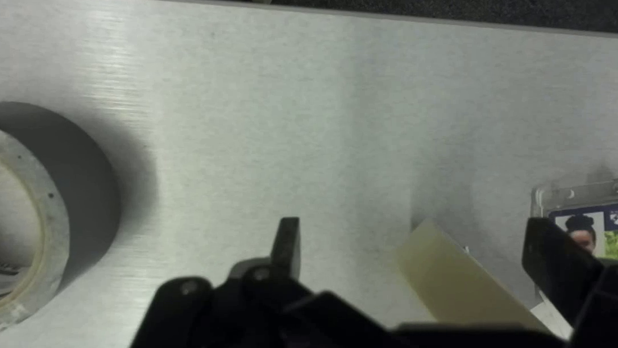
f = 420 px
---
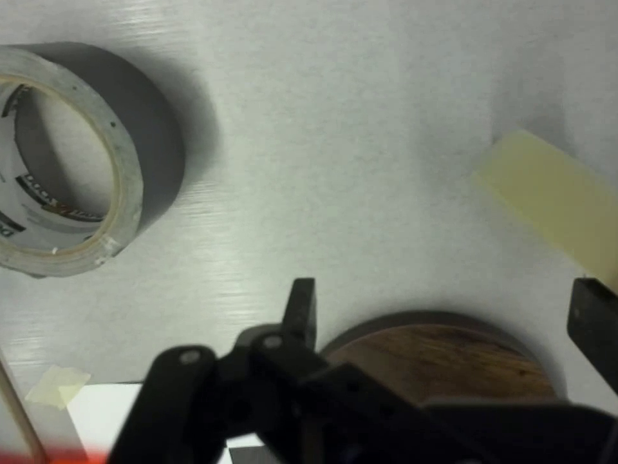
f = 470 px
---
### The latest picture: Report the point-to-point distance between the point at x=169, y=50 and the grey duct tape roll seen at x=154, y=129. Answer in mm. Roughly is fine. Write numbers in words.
forty-two millimetres

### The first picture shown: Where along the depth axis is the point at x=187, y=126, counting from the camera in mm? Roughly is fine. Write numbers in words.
two hundred twenty-six millimetres

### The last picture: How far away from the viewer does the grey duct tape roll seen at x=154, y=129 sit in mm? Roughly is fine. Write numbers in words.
two hundred thirty millimetres

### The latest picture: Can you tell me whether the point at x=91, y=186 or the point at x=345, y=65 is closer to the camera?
the point at x=345, y=65

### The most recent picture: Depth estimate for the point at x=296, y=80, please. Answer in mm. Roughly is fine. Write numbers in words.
two hundred thirty-four millimetres

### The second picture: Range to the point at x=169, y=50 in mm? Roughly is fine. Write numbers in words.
two hundred thirty-nine millimetres

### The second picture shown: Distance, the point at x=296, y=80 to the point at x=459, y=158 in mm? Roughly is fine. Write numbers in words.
ninety-one millimetres

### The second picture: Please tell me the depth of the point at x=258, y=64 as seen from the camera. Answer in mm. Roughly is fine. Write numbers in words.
two hundred thirty-four millimetres

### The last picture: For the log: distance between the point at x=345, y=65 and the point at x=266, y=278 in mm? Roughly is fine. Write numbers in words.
one hundred twenty-six millimetres

